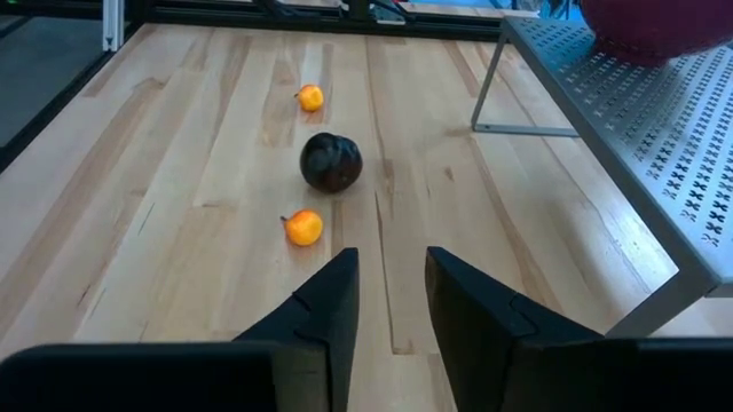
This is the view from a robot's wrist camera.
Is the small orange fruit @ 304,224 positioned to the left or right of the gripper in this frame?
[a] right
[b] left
b
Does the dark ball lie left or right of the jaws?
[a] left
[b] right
a
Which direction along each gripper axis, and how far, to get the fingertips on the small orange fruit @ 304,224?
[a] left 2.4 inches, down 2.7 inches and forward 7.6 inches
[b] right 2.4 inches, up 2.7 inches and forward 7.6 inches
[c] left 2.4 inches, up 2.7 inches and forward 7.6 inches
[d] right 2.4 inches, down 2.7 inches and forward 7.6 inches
a
